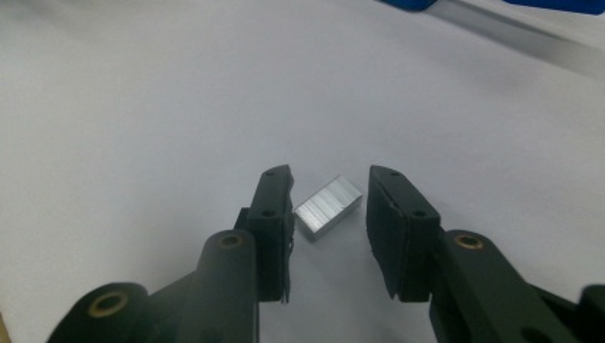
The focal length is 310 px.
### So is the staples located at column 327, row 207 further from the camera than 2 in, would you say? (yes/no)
Yes.

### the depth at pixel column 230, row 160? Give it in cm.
Approximately 14.0 cm.

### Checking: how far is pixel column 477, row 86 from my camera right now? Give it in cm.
Approximately 15.6 cm.

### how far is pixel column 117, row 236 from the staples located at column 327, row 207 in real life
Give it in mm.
Approximately 84 mm.

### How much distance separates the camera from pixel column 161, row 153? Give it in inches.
Approximately 5.7 in.

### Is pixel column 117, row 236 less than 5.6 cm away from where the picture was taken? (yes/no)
No.

